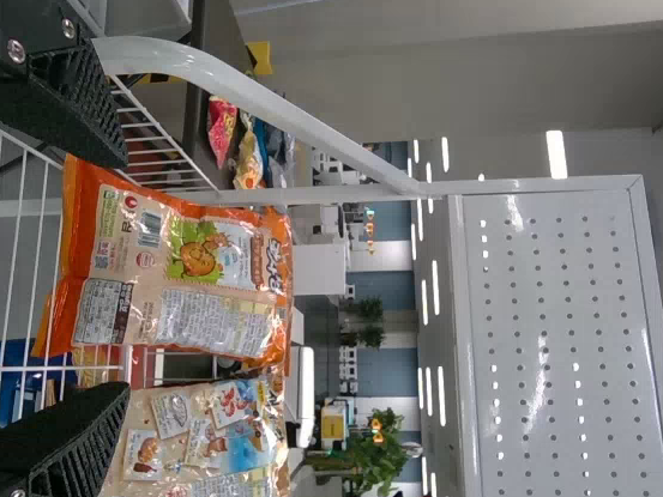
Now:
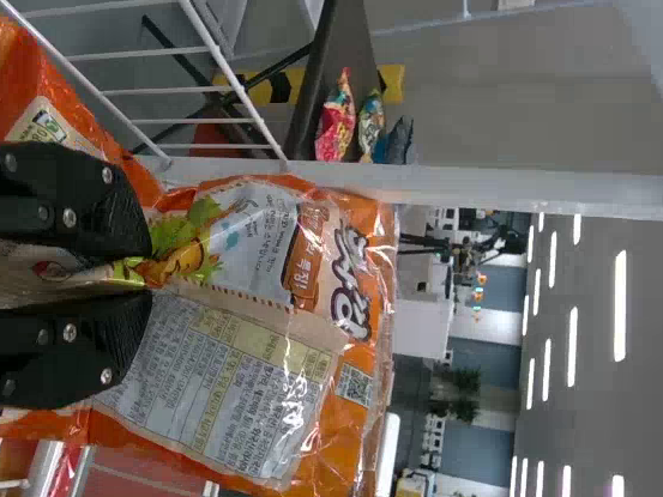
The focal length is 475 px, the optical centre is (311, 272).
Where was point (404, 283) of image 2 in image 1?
[300, 229]
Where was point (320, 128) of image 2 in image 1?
[210, 119]
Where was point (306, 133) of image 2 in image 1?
[199, 125]
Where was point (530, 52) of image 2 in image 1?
[373, 25]
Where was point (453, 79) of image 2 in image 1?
[314, 51]
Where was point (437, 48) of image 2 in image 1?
[296, 25]
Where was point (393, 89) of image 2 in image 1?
[263, 63]
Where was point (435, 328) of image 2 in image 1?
[335, 267]
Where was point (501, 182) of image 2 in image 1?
[319, 199]
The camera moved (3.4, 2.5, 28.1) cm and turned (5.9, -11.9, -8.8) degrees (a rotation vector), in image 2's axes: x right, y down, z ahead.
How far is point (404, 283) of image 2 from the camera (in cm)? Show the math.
Match in image 1: (300, 229)
Lens distortion: small
Without the rotation = (300, 229) rotated by (-5.9, 11.9, 8.8) degrees = (402, 284)
Disparity in x = 402 - 404 = -2 px, too small to triangulate
Depth: about 642.9 cm
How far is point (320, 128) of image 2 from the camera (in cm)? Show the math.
Match in image 1: (210, 119)
Lens distortion: small
Without the rotation = (210, 119) rotated by (-5.9, 11.9, 8.8) degrees = (331, 168)
Disparity in y = 168 - 128 = 40 px
Pixels from centre = 168 - 272 = -104 px
Depth = (focal length * move down - pixels from centre * move ahead) / disparity = (475 * 2.5 - (-104) * 28.1) / 40 = (1187.5 - (-2922.4)) / 40 = 4109.9 / 40 = 102.7 cm
